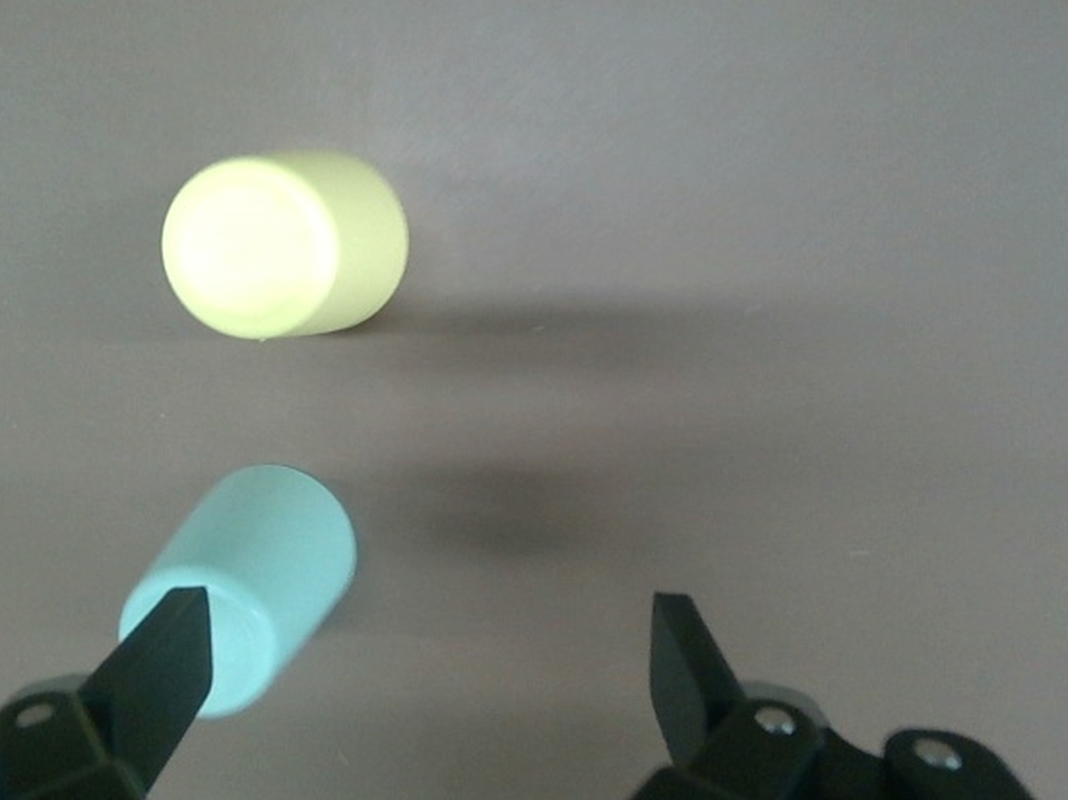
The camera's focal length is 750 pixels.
Is the yellow cup at (285, 243) more than 9.2 centimetres wide from edge to edge? Yes or no?
no
Should the yellow cup at (285, 243) be slid right or left to be centred horizontally, assuming the camera doesn't move?
right
To get to the light blue cup at (270, 547), what vertical direction in the photo does the yellow cup at (285, 243) need to move in?
down
Should the light blue cup at (270, 547) be slid right or left to be centred horizontally, assuming the camera doesn't move?
right
